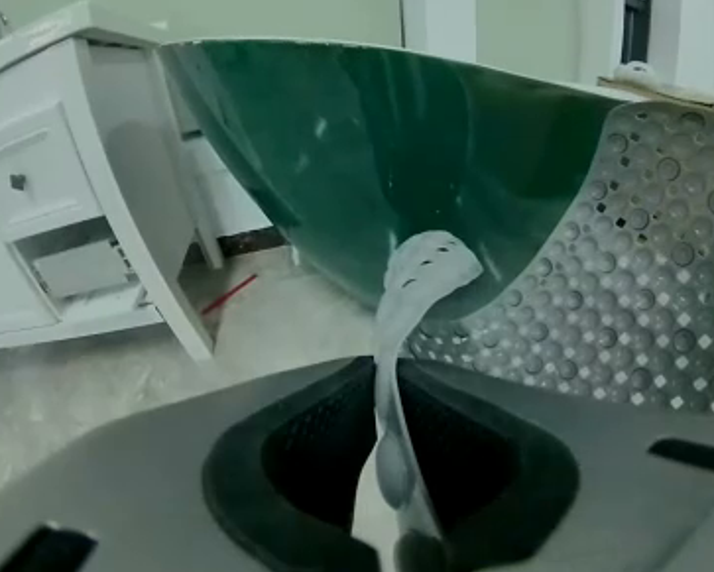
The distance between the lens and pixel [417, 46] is 0.83 m.
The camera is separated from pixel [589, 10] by 0.79 m.
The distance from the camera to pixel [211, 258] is 1.04 m.
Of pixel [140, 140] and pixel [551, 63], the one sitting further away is pixel [551, 63].
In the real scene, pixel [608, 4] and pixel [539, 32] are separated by 0.40 m, point to point.
